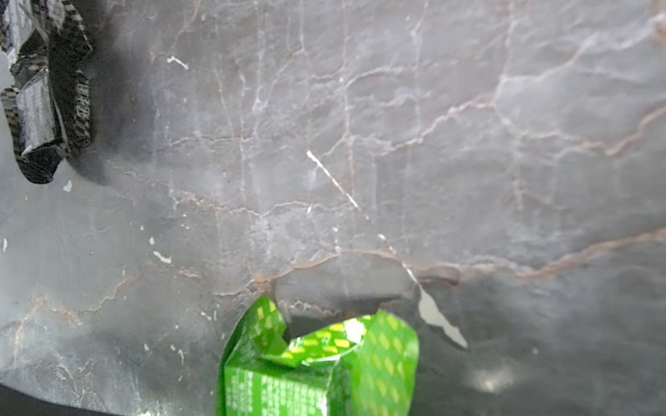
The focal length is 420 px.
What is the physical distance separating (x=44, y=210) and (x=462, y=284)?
26.1cm

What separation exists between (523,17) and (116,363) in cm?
21.9

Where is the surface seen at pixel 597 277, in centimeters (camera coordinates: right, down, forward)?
(5.3, 1.3, 7.8)

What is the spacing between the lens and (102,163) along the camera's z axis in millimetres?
212

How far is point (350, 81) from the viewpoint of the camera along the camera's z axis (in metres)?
0.116

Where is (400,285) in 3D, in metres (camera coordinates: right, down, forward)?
(0.018, 0.019, 0.107)

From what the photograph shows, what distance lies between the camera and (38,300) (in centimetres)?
27.2

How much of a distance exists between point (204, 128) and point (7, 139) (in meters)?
0.226

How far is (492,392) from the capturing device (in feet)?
0.299

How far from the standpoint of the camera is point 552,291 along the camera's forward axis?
0.083 metres

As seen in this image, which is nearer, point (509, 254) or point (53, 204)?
point (509, 254)

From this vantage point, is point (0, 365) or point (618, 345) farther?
point (0, 365)

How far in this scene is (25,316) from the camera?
0.942 ft

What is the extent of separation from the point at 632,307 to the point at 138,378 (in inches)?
7.75

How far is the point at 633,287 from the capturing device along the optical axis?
74 millimetres

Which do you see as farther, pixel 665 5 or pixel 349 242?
pixel 349 242

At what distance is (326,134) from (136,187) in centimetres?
11.0

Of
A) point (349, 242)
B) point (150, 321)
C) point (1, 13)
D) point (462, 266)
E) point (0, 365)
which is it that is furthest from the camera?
point (0, 365)

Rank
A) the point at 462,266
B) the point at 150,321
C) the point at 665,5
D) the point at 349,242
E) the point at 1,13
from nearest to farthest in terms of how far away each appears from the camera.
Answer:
1. the point at 665,5
2. the point at 462,266
3. the point at 349,242
4. the point at 150,321
5. the point at 1,13

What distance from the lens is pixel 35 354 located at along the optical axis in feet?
0.914

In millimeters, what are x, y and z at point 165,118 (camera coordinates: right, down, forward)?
(-67, -33, 175)

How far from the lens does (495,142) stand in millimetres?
91

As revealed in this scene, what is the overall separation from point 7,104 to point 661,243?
0.289 metres
